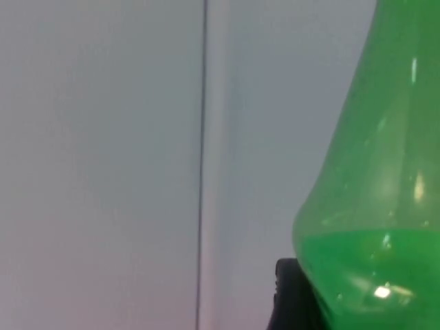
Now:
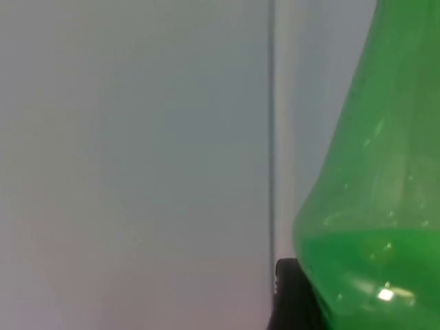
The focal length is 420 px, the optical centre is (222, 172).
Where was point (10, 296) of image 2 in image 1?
out of view
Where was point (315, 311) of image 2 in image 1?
on the gripper
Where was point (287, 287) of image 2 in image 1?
on the gripper
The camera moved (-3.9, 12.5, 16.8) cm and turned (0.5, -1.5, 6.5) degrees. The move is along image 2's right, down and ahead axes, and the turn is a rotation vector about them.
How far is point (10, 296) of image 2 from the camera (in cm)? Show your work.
Same point in image 1: out of view, so can't triangulate
Depth by eye ≈ 25.2 cm
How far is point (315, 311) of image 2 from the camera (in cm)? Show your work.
Same point in image 1: it moves with the camera, so can't triangulate
Depth by eye ≈ 8.6 cm
